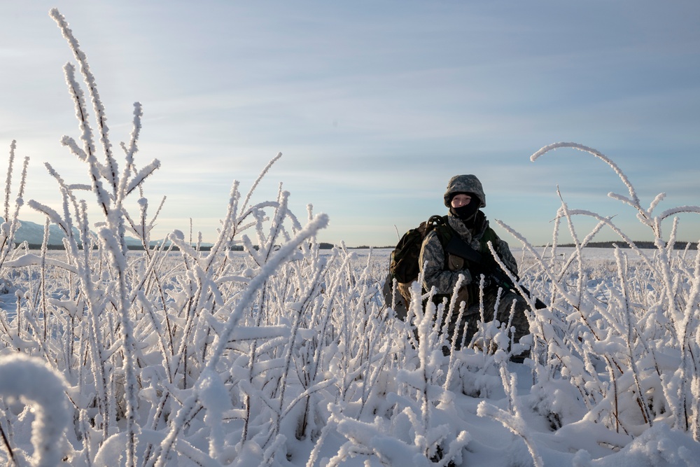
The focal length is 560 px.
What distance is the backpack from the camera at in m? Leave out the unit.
3.70
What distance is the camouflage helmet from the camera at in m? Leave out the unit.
3.68
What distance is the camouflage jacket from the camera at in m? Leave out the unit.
3.58
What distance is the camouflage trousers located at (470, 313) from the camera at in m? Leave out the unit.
3.45
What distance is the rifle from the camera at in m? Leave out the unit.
3.58
